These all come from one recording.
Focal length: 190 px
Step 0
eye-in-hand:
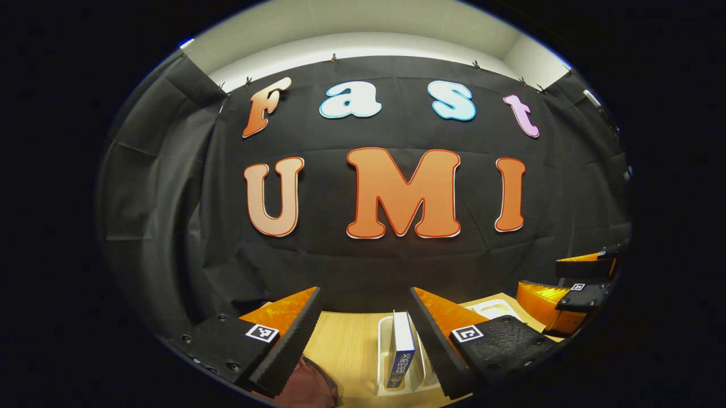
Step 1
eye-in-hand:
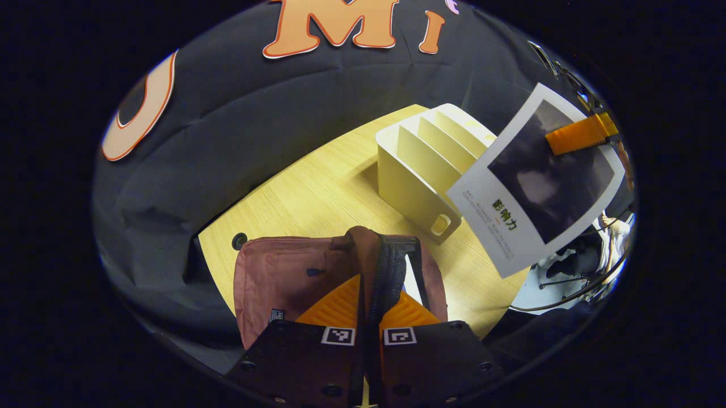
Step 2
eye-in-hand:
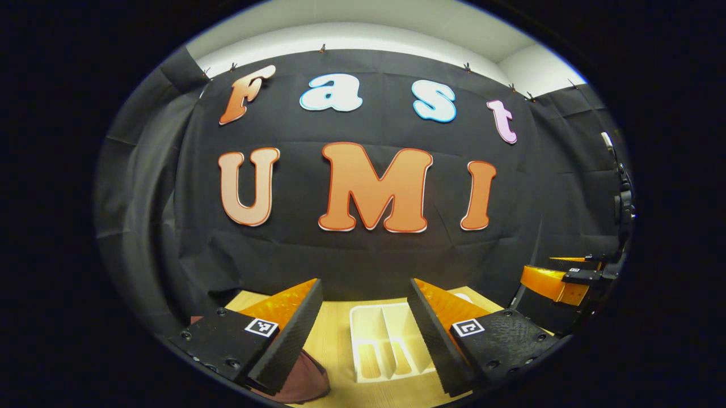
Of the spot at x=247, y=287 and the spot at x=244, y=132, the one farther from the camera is the spot at x=247, y=287.
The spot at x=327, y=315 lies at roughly 57.2 centimeters from the camera.
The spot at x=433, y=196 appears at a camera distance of 59.7 centimeters.
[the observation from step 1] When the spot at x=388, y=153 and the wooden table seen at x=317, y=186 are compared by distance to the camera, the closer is the spot at x=388, y=153.
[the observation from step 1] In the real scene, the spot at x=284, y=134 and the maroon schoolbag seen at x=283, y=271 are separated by 35.3 centimeters, point to point.
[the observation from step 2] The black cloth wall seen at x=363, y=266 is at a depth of 61.9 centimeters.
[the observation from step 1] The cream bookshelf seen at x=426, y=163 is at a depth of 36.8 centimeters.
